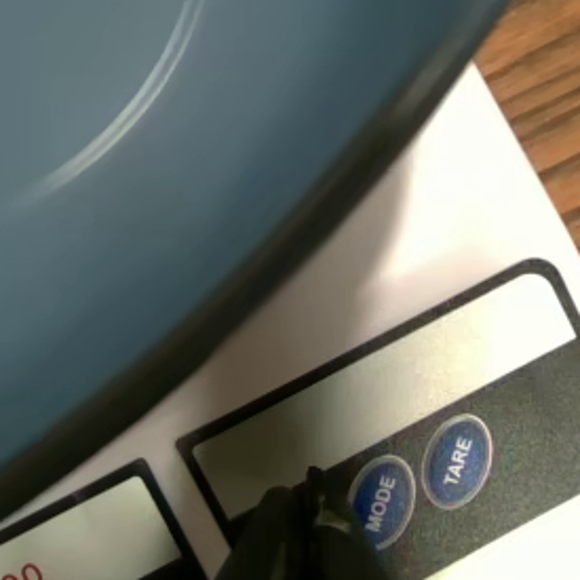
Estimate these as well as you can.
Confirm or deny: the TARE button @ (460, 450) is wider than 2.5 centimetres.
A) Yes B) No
B
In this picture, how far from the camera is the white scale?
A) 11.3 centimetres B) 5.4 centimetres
A
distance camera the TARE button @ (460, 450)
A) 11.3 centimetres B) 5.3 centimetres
A
